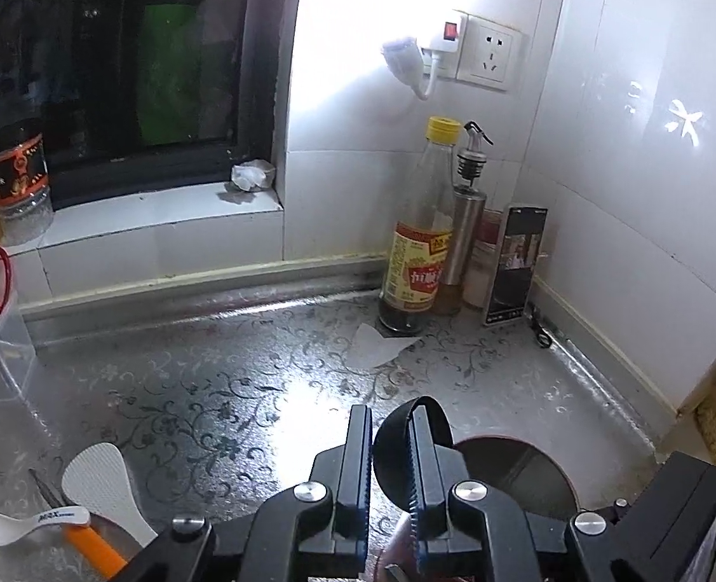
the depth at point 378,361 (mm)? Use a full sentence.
The camera sees point 378,361 at a depth of 423mm.
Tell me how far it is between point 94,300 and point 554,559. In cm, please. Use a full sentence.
distance from point 94,300 to point 554,559 is roughly 47.6cm
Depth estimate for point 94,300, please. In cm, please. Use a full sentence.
The distance from the camera to point 94,300 is 38.0cm.
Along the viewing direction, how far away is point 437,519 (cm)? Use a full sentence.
In camera coordinates, point 437,519 has a depth of 7.2cm.
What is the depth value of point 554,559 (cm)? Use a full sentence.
The distance between the lens and point 554,559 is 5.8cm.
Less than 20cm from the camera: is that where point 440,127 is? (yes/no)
No
